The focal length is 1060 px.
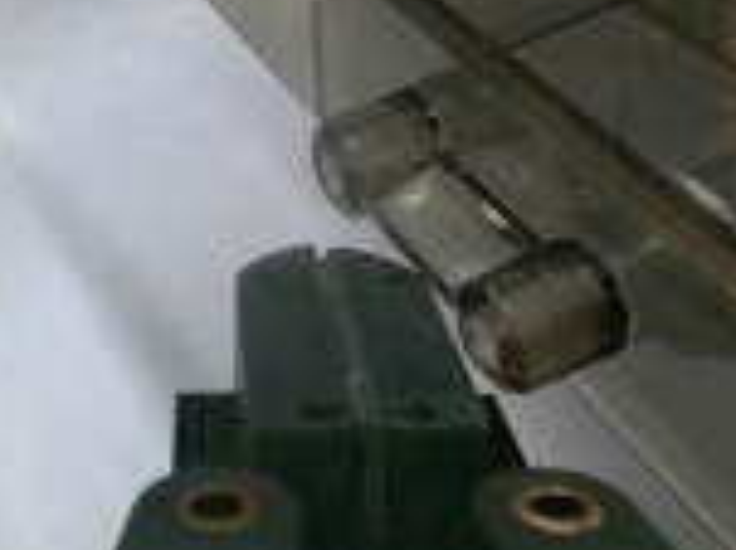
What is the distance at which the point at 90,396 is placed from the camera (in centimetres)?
19.7

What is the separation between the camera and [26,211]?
233mm

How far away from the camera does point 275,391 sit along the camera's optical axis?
3.29 inches

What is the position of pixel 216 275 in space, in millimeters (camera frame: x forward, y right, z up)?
(217, -32, 0)

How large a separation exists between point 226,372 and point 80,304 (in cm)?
3.7

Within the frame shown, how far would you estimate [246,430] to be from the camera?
80 mm

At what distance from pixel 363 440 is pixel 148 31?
0.725 feet

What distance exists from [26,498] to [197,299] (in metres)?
0.053

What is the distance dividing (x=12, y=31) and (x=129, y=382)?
0.133 m

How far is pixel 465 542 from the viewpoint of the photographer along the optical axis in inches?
2.77

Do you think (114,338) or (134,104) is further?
(134,104)

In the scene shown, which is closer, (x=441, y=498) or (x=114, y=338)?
(x=441, y=498)

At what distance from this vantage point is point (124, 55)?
27.2 cm

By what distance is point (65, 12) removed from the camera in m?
0.287

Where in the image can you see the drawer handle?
(465, 255)

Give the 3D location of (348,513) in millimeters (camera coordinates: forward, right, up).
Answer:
(80, -2, -18)

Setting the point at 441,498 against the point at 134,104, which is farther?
the point at 134,104

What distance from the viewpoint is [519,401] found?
0.625 ft
